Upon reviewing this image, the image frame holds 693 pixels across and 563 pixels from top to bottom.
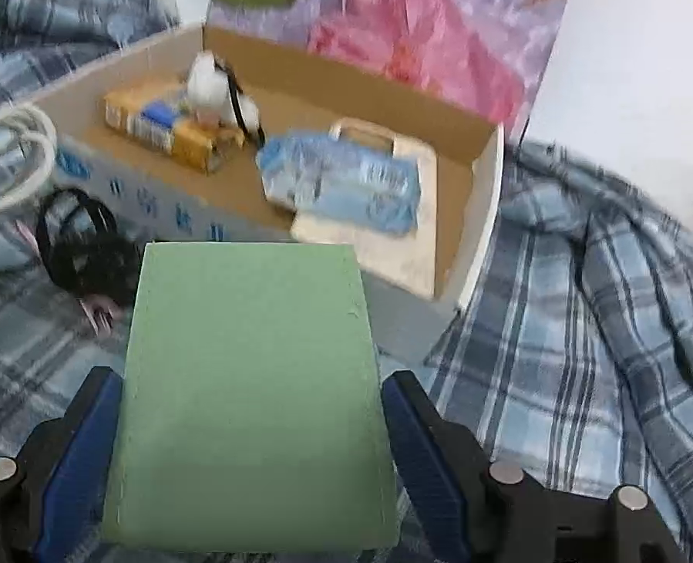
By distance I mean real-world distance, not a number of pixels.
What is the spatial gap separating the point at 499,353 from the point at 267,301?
126 millimetres

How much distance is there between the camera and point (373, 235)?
0.230 metres

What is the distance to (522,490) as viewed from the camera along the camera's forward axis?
2.96 inches

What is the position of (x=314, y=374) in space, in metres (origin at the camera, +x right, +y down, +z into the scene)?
(-0.008, 0.024, 0.123)

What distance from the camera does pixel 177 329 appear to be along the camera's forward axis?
0.123m

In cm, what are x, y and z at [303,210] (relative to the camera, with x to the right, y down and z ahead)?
(-2.0, -3.4, 22.5)

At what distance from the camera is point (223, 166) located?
0.256 metres

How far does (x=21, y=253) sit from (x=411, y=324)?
0.175m

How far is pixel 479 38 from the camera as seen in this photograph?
1.016ft

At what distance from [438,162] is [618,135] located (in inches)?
8.10

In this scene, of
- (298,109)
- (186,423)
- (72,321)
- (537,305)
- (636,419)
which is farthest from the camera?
(298,109)

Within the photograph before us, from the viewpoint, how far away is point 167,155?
0.821 feet

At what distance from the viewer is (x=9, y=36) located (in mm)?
305

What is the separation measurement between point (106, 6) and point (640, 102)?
49.2 centimetres

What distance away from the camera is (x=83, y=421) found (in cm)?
8.1

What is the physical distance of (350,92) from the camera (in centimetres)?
31.4

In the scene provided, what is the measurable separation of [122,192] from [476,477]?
18.5 centimetres

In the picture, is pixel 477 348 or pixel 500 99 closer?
pixel 477 348

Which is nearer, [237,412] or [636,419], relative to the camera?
[237,412]

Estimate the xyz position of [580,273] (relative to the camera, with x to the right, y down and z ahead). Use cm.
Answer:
(13.9, -0.3, 25.5)

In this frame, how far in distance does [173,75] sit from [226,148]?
11.1cm

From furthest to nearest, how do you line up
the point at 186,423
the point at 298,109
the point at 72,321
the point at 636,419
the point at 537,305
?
1. the point at 298,109
2. the point at 537,305
3. the point at 636,419
4. the point at 72,321
5. the point at 186,423
